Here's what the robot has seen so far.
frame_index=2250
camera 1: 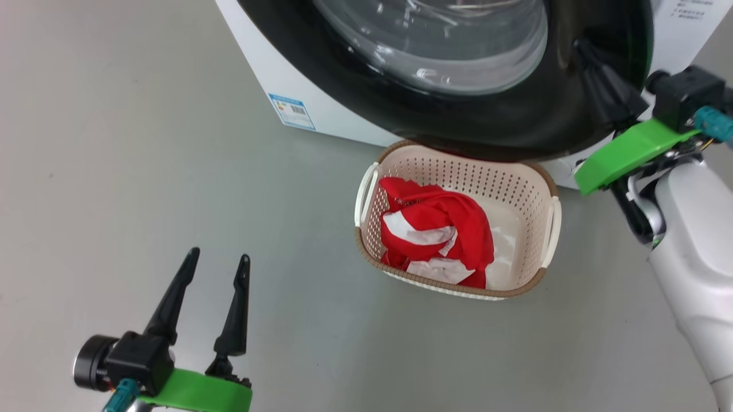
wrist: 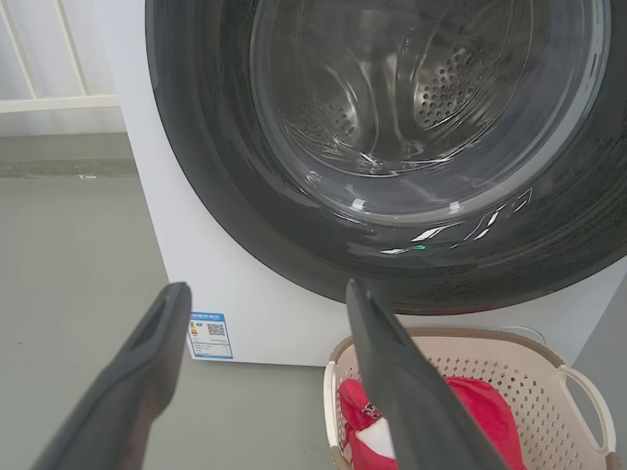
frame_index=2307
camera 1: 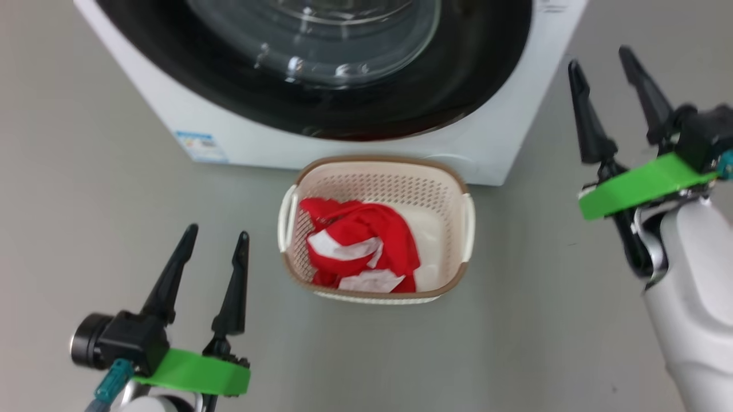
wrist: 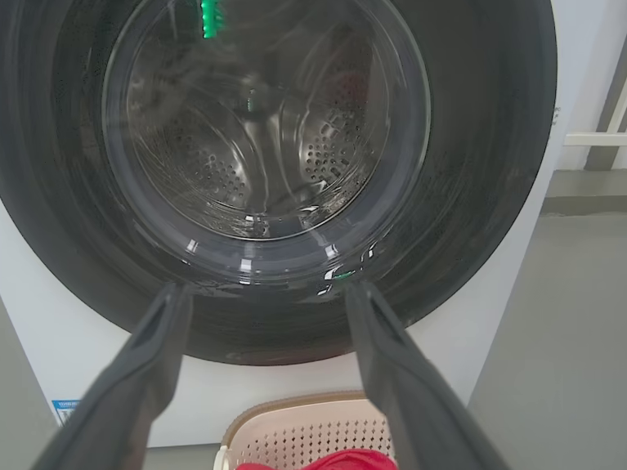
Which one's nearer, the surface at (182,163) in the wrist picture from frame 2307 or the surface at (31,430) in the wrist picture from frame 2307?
the surface at (182,163) in the wrist picture from frame 2307

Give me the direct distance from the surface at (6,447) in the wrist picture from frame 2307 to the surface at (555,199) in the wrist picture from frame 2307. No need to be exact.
approximately 161 cm

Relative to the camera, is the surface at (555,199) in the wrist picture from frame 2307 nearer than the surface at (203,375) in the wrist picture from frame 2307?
no

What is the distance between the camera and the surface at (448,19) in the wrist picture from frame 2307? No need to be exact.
approximately 36 cm

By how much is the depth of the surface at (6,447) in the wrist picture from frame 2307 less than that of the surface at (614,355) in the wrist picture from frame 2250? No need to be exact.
22 cm

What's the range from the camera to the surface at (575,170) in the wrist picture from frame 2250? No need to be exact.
approximately 45 cm

